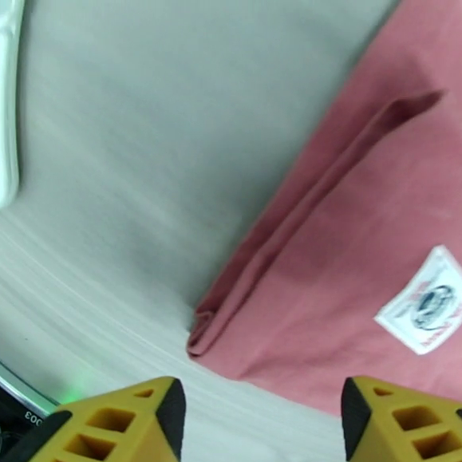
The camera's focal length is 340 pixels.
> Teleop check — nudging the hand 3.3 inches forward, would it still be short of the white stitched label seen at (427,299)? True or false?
false
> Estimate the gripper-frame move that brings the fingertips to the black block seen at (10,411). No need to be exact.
15 centimeters to the left, 7 centimeters down and 1 centimeter forward.
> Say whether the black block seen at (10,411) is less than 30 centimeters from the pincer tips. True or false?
true
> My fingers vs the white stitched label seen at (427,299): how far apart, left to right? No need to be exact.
8 centimeters to the right.
